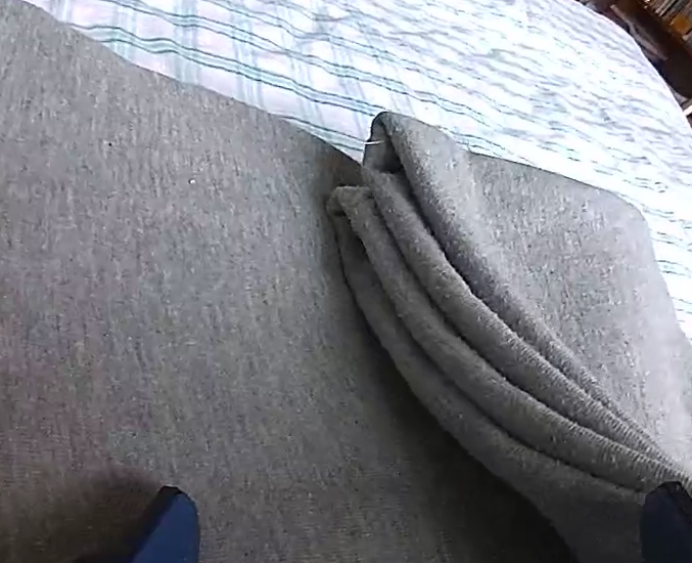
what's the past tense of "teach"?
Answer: The past tense of "teach" is "taught".
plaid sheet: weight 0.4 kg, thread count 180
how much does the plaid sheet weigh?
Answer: The plaid sheet weighs 0.4 kg.
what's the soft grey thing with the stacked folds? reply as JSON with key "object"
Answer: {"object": "folded cloth"}
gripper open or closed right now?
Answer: It's open.
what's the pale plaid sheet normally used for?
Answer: It's normally used to cover a bed.
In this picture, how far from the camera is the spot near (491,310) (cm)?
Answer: About 16.0 centimetres from the camera.
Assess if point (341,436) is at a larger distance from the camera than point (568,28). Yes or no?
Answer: no
